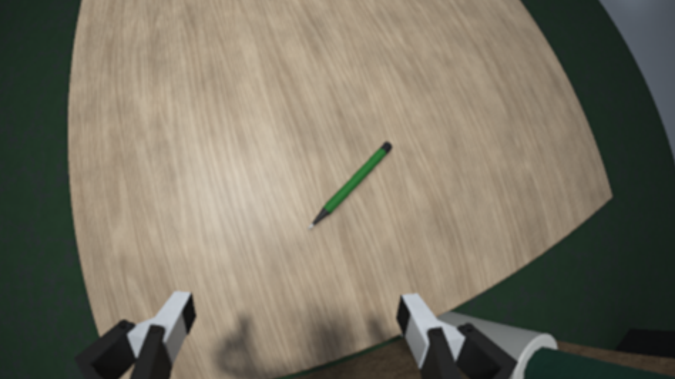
### Which way, up or down in the wrist camera picture, should the jaws move so they point straight at the pen seen at 352,183? Tell me briefly.
In the picture, up.

### Robot, is the surface at 373,275 under 10 cm from your finger tips?
no

### How much up-down offset separates the surface at 90,183 from the TCP's approach line in the tool frame? Tell me briefly.
Just 2.6 cm up.

### Which way, and how far, should the hand shift sideways to be centered on the pen seen at 352,183? Tell me briefly.
About 5.3 cm to the right, I think.

### Is the surface at 90,183 left or right of the robot hand? Tell me briefly.
Left, as far as I can tell.

### how far is the hand from the surface at 470,262 at the finger tips
Answer in a sentence.
The gap is 24.7 cm.

### If the hand keeps moving straight where it points, how far until the fingertips are level with the pen seen at 352,183? Tell me briefly.
Roughly 16.3 cm ahead of the tips.

